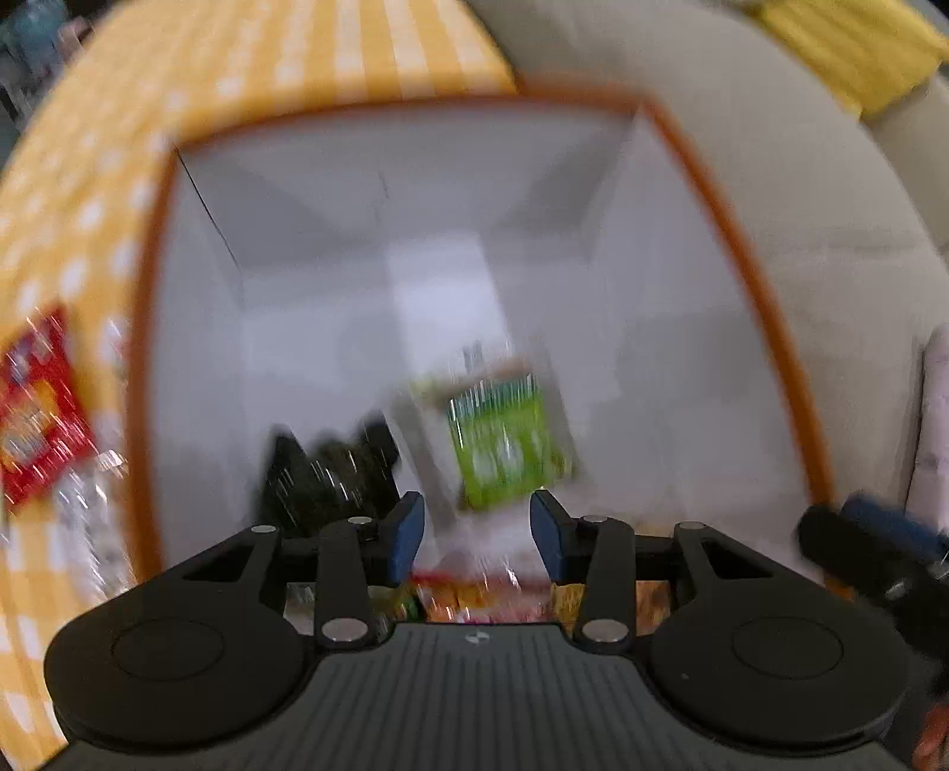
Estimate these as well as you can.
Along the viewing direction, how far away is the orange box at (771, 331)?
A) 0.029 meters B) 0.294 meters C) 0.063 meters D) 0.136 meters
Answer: D)
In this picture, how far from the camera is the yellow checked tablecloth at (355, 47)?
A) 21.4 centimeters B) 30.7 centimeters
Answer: B)
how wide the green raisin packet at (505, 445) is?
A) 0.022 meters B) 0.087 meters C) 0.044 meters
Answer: C)
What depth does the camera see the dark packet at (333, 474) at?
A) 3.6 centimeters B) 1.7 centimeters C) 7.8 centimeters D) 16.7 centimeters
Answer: D)
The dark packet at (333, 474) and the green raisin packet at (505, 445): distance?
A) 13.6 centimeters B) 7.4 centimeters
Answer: B)
